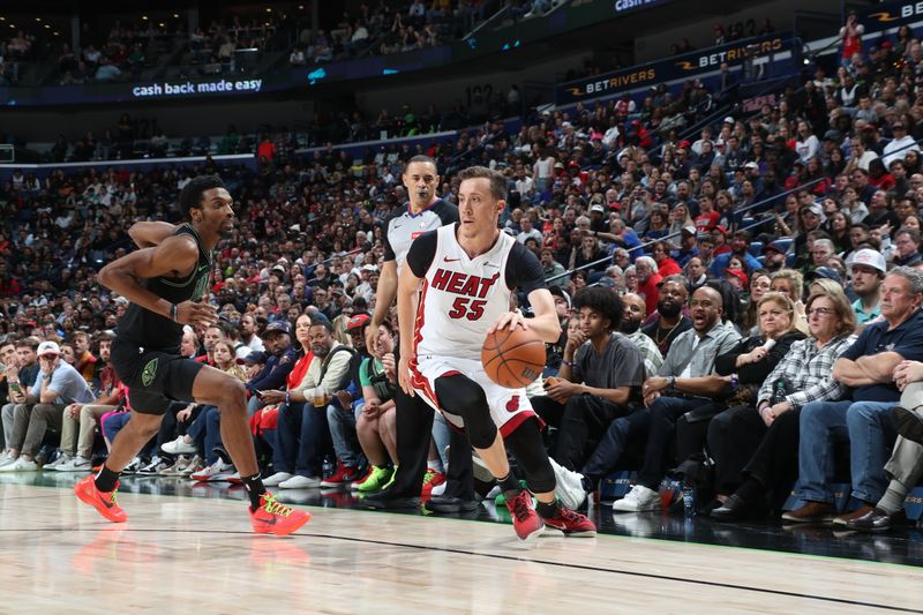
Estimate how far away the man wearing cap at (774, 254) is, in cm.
941.4
